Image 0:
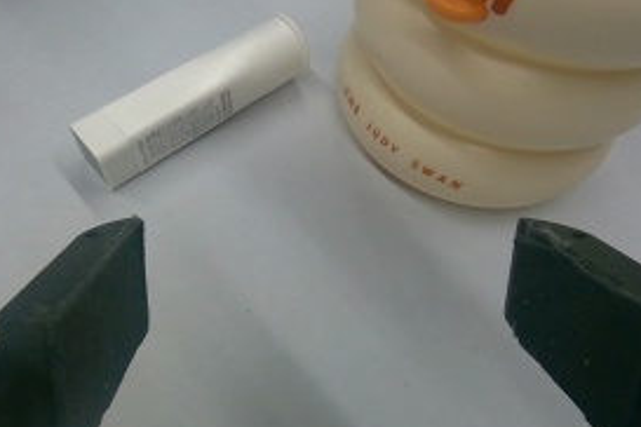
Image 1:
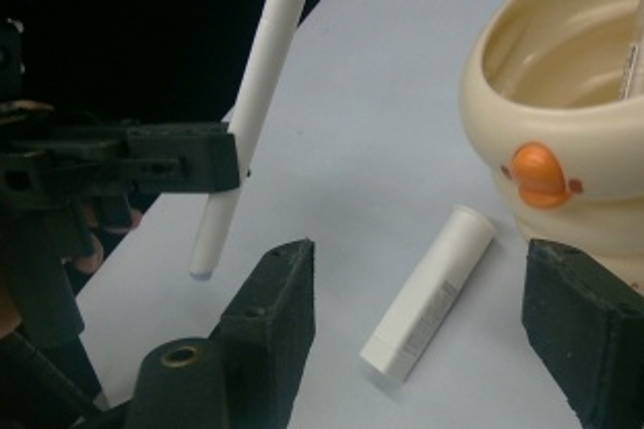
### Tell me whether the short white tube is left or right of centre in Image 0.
Left.

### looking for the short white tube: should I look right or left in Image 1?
Right.

